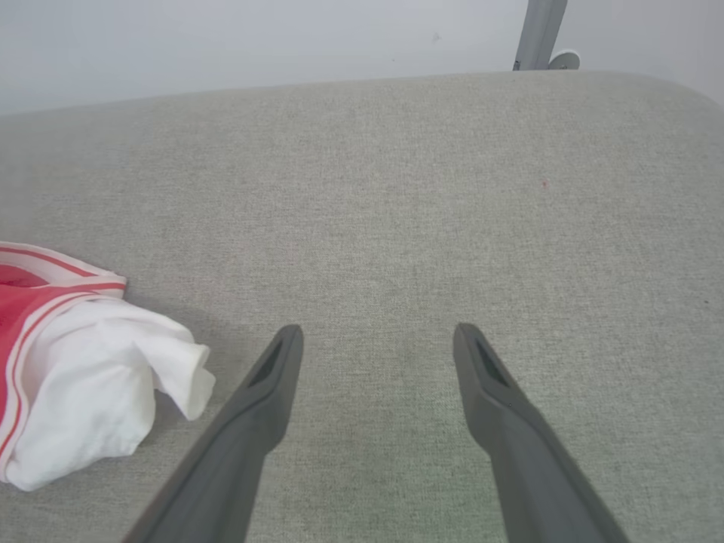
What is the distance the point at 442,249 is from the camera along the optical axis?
222 mm

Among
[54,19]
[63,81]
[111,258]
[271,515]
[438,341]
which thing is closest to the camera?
[271,515]

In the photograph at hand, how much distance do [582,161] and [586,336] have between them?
136mm

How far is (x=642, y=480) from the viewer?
6.30 inches

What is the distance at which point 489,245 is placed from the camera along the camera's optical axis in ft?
0.730

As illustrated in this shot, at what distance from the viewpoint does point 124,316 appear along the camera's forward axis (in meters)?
0.169

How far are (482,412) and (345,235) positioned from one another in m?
0.161

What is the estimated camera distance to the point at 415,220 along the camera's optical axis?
0.234m

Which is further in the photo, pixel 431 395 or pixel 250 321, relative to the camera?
pixel 250 321

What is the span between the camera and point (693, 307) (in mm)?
199

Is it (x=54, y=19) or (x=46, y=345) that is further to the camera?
(x=54, y=19)

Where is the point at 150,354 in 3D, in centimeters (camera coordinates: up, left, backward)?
(-3.4, 8.8, -15.6)

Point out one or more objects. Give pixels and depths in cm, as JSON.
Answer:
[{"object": "crumpled sleeve", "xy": [106, 391], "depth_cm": 15.5}, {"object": "grey cushion", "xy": [454, 212], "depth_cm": 23.6}, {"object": "grey metal bracket", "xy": [539, 34], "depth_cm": 48.8}]

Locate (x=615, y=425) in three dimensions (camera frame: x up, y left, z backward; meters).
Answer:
(-0.073, -0.119, -0.171)

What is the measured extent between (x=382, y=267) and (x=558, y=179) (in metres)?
0.140

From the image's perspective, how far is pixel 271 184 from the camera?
0.257 meters

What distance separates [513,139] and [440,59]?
259 mm

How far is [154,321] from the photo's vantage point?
0.169 m
